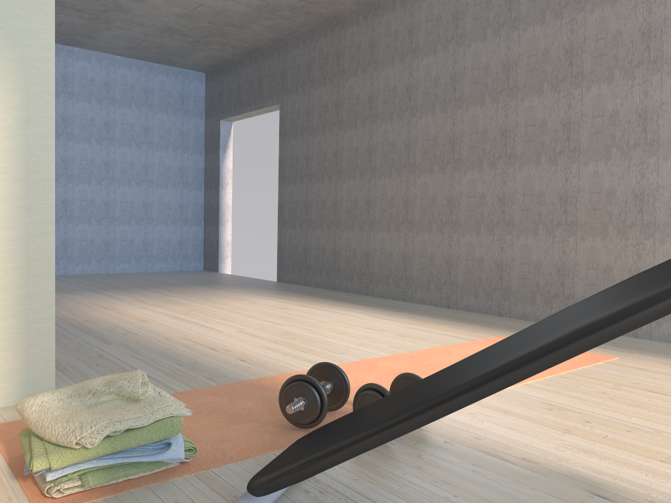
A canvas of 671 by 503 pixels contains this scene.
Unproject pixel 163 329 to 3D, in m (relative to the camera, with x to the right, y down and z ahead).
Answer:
(-1.07, 0.48, 3.62)

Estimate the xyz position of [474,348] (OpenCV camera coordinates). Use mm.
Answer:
(764, 536, 3203)

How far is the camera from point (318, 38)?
611 centimetres

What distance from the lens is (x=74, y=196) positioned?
7121 millimetres

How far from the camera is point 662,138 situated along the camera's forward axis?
350 centimetres

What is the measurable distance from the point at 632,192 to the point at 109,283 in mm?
5063

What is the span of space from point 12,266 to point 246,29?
488cm

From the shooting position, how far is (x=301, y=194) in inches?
251

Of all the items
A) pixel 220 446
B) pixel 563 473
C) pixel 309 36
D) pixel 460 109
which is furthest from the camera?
pixel 309 36

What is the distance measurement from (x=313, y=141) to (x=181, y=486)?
5064 millimetres

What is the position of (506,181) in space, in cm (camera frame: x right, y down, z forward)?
(128, -52, 435)

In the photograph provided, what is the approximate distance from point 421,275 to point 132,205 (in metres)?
4.31

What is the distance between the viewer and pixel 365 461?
64.6 inches

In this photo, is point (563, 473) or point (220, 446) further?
point (220, 446)

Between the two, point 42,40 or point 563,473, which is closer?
point 563,473

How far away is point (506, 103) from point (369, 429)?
3748mm

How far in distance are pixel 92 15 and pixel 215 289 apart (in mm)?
3072

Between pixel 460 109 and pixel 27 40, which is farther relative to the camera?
pixel 460 109

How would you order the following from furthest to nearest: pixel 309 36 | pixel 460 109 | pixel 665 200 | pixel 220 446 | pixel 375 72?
pixel 309 36, pixel 375 72, pixel 460 109, pixel 665 200, pixel 220 446

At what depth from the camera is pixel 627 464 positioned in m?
1.66

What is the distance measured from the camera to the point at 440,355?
3021mm

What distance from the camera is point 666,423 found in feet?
6.63

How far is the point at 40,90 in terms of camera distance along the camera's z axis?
2080 mm
